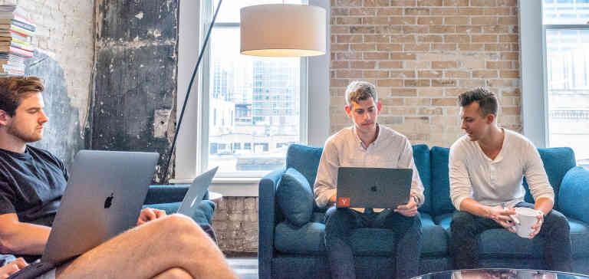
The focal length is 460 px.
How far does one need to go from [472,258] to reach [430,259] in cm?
26

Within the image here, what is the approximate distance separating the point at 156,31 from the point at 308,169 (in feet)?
5.75

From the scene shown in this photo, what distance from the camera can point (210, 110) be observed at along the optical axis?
383 centimetres

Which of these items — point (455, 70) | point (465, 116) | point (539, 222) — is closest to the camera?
point (539, 222)

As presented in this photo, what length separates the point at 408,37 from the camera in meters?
3.66

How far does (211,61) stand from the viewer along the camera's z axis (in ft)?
12.7

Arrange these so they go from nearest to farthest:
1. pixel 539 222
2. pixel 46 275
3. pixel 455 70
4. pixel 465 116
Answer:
pixel 46 275, pixel 539 222, pixel 465 116, pixel 455 70

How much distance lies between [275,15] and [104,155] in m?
1.56

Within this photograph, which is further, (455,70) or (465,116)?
(455,70)

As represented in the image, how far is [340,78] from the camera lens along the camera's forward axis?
369cm

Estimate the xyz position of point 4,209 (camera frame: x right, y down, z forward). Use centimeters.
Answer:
(-104, 25, 164)

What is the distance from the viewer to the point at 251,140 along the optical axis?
3840mm

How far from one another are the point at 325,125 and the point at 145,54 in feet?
5.19

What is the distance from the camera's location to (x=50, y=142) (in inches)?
125

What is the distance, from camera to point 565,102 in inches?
145

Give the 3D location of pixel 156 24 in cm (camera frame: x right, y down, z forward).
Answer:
(-113, -94, 375)

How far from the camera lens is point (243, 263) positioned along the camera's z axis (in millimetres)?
3395

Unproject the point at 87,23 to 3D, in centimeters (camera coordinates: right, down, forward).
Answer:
(-167, -94, 368)

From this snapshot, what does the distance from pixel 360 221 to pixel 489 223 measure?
67 centimetres

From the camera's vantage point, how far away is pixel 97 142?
3732 mm

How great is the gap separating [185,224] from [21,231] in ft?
2.45

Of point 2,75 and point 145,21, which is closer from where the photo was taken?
point 2,75
